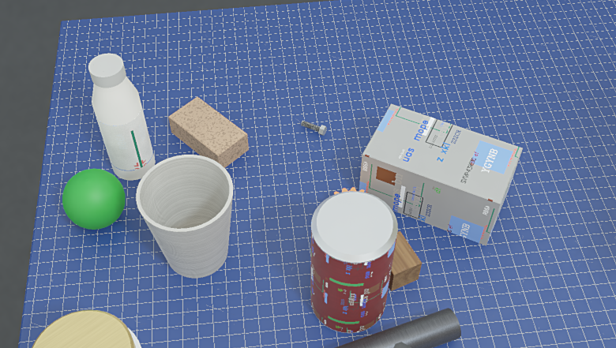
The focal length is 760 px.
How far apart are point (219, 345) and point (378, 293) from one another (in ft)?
0.475

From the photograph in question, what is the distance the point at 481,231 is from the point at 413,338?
13.1 centimetres

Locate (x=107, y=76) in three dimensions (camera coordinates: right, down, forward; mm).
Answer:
(-173, -84, 653)

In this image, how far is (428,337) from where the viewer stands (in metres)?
0.623

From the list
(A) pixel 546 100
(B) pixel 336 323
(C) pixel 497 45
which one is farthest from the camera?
(C) pixel 497 45

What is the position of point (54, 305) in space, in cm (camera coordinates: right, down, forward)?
(-22.4, 11.6, 66.8)

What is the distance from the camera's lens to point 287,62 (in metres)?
0.860

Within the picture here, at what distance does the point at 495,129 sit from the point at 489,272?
178mm

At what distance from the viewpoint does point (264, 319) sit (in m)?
0.660

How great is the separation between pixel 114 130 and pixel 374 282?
0.282 meters

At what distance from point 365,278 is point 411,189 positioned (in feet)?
0.472

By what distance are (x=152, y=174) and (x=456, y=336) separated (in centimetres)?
29.0

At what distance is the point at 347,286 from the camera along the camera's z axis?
1.922 feet

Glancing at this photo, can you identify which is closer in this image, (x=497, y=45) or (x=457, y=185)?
(x=457, y=185)

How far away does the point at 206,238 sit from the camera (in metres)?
0.627

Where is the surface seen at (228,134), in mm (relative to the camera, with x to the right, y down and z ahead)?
(-79, -39, 758)

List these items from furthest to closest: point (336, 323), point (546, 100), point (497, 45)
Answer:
point (497, 45), point (546, 100), point (336, 323)

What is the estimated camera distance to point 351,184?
0.752 m

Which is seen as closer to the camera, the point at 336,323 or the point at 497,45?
the point at 336,323

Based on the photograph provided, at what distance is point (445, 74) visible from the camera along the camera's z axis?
84.8cm

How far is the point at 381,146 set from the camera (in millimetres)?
694

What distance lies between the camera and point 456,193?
0.671m
